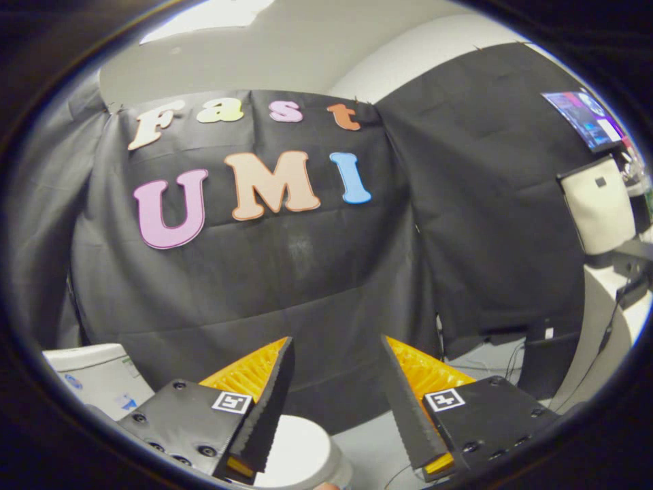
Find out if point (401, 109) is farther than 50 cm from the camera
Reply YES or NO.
YES

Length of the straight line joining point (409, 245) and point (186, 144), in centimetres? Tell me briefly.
distance from point (409, 245) to point (186, 144) is roughly 109.7 cm

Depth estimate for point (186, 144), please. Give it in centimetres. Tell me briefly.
The image puts point (186, 144) at a depth of 67.3 cm.

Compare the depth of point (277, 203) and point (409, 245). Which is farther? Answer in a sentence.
Of point (277, 203) and point (409, 245), the more distant from the viewpoint is point (409, 245).

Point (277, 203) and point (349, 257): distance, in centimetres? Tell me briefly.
Going straight from point (277, 203) to point (349, 257) covers 35.9 cm.

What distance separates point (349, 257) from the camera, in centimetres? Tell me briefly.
The scene depth at point (349, 257) is 85.0 cm.

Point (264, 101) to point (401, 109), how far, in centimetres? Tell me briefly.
The distance separating point (264, 101) and point (401, 109) is roughly 81.4 cm.

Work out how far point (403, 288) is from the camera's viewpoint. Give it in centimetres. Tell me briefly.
The range from the camera to point (403, 288) is 88.8 cm.

